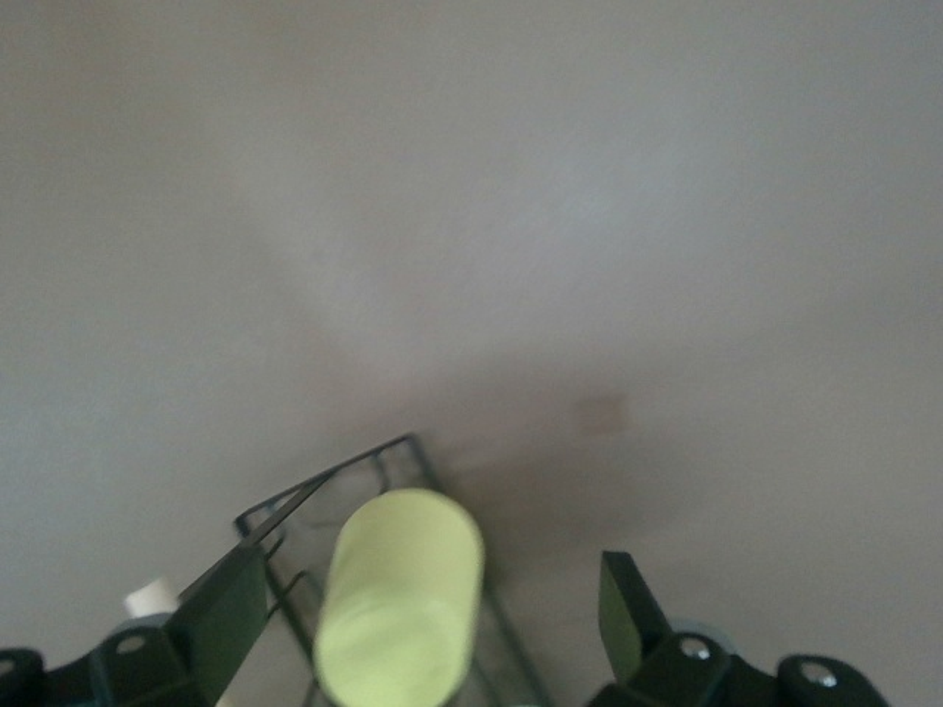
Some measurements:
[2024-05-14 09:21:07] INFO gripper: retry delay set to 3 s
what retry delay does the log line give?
3 s
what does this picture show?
a pale yellow-green cylindrical object on a dark wire rack, with black gripper jaws on either side and a plain, light greyish surface behind.
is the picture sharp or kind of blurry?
kind of blurry
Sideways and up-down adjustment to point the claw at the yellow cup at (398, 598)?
17 mm to the left; 34 mm down
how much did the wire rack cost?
can't tell from the photo
